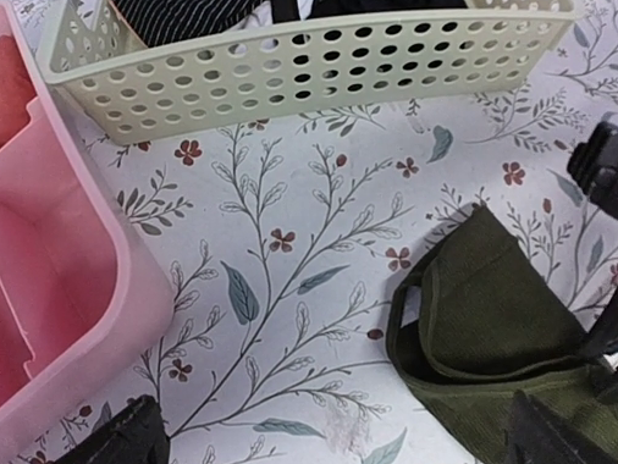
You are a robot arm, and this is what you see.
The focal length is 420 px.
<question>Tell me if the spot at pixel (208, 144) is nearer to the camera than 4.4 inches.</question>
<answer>Nope.</answer>
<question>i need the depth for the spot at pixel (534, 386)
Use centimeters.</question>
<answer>Around 17.7 centimeters.</answer>
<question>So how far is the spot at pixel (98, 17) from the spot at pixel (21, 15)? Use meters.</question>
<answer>Around 0.169 meters.</answer>
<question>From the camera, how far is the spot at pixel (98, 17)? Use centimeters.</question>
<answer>Around 21.6 centimeters.</answer>
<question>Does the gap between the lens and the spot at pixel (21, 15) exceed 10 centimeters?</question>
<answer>Yep.</answer>
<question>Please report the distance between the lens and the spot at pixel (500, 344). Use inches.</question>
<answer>Around 7.6 inches.</answer>
